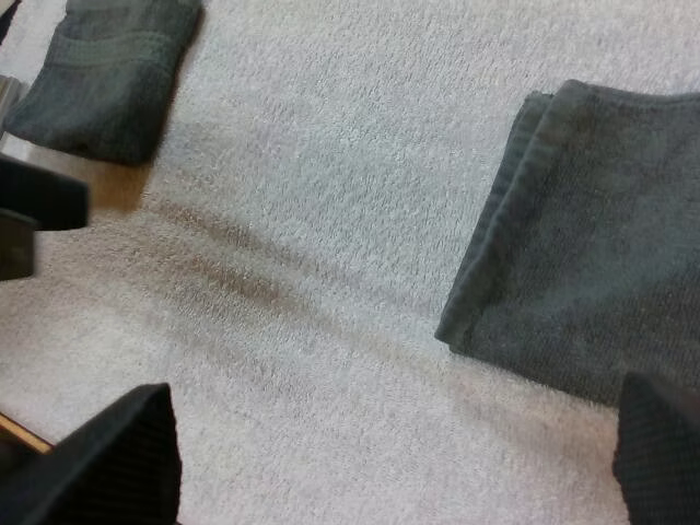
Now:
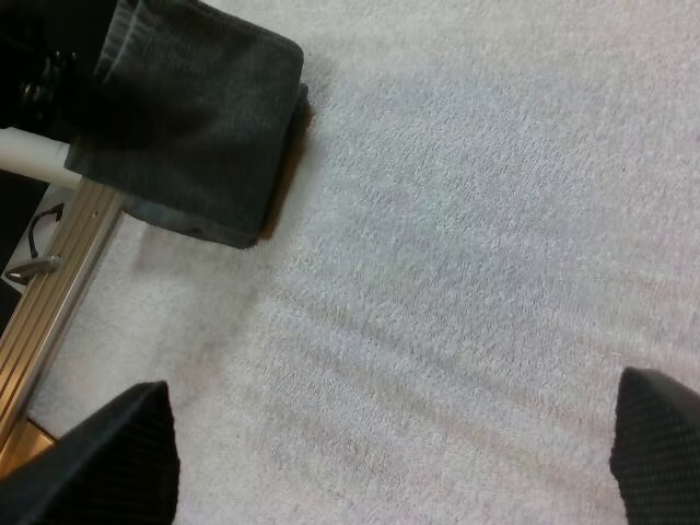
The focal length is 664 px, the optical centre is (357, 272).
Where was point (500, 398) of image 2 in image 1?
[404, 311]
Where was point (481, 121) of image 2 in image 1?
[385, 27]
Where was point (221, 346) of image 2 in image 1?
[118, 272]
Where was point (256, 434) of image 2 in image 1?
[159, 361]
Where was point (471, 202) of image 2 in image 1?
[376, 113]
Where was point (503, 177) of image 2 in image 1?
[408, 86]
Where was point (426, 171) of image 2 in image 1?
[329, 80]
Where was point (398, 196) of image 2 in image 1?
[301, 108]
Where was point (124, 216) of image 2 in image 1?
[6, 136]
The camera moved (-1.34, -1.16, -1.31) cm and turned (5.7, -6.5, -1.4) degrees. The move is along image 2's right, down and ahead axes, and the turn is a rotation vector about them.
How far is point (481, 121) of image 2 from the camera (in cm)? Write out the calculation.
In image 1: (385, 27)
Lens distortion: small
With the camera's turn undone = (385, 27) rotated by (-5.7, 6.5, 1.4) degrees = (464, 99)
Shift in y = 99 − 121 = -22 px
Pixels from centre = 99 − 272 = -173 px
Depth = (focal length × move down − pixels from centre × move ahead) ÷ shift = (664 × (-1.16) − (-173) × (-1.31)) ÷ (-22) = (-770.24 − 226.63) ÷ (-22) = -996.87 ÷ (-22) = 45.3 cm
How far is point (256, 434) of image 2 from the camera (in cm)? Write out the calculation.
In image 1: (159, 361)
Lens distortion: small
With the camera's turn undone = (159, 361) rotated by (-5.7, 6.5, 1.4) degrees = (233, 422)
Shift in x = 233 − 256 = -23 px
Pixels from centre = 233 − 357 = -124 px
Depth = (focal length × move right − pixels from centre × move ahead) ÷ shift = (664 × (-1.34) − (-124) × (-1.31)) ÷ (-23) = (-889.76 − 162.44) ÷ (-23) = -1052.2 ÷ (-23) = 45.7 cm
